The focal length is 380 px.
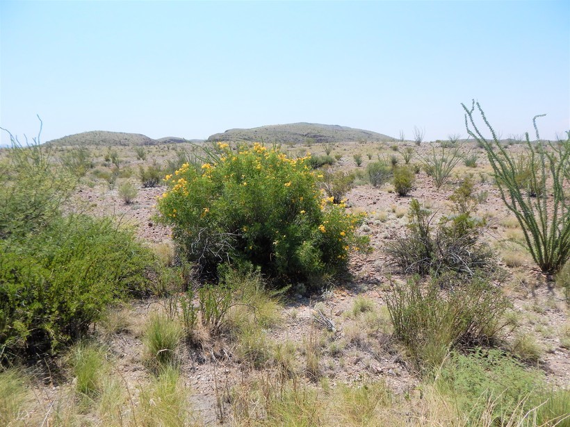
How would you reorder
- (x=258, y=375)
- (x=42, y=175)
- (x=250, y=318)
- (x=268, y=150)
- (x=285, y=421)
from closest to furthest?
(x=285, y=421) → (x=258, y=375) → (x=250, y=318) → (x=42, y=175) → (x=268, y=150)

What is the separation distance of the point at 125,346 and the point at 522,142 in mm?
36998

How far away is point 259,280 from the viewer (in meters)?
5.51

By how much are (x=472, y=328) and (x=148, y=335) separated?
3.43m

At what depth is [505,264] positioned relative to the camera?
21.0ft

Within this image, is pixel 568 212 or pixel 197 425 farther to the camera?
pixel 568 212

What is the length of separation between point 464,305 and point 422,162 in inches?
610

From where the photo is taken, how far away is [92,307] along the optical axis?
12.4ft

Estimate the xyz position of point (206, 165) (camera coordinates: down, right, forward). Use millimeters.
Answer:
(-881, -1450, 6910)

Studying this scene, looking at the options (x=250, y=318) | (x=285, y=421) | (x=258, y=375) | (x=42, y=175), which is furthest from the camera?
(x=42, y=175)

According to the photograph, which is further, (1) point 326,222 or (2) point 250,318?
(1) point 326,222

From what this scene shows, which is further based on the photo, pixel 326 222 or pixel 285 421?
pixel 326 222

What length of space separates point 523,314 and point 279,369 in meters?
3.34

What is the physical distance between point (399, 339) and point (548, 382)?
1.36m

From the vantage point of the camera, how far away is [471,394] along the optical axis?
2.85 metres

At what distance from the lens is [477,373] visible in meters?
3.04

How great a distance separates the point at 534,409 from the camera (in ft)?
7.98

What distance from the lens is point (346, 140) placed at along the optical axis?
6197cm

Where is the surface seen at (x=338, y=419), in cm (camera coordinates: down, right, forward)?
(156, 40, 285)

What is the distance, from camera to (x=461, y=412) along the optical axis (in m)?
2.65

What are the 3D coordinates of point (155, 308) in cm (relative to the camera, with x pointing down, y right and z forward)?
(119, -161, 468)

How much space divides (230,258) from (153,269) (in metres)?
1.17

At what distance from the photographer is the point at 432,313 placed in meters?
3.92
